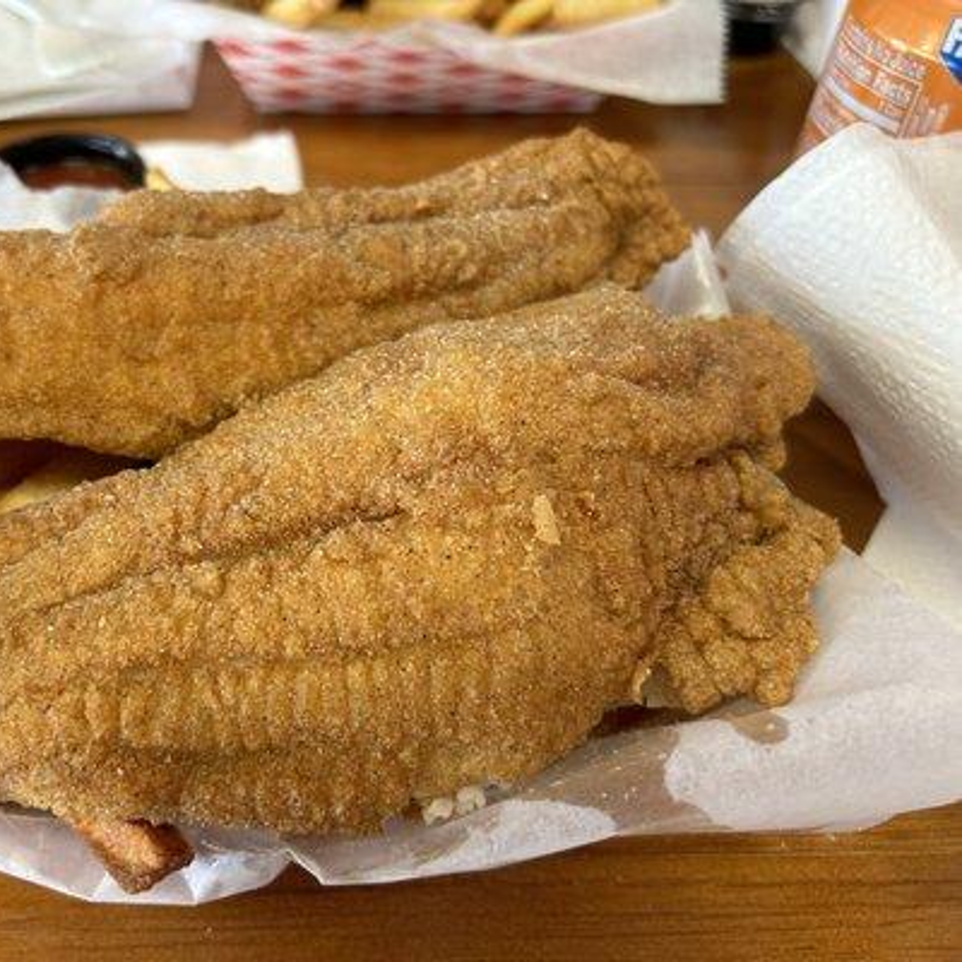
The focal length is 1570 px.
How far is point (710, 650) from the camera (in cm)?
31.4
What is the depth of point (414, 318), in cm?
34.4
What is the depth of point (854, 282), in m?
0.370
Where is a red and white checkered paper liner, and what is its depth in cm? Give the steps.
Pixel: (383, 78)
Opposite edges: (224, 58), (600, 102)
Size in pixels = √((600 - 224)² + (102 - 58)²) = 379 px
Physical size ≈ 12.7 cm
Depth = focal length · physical size / size in pixels = 1570 · 12.7 / 379 = 52.6 cm
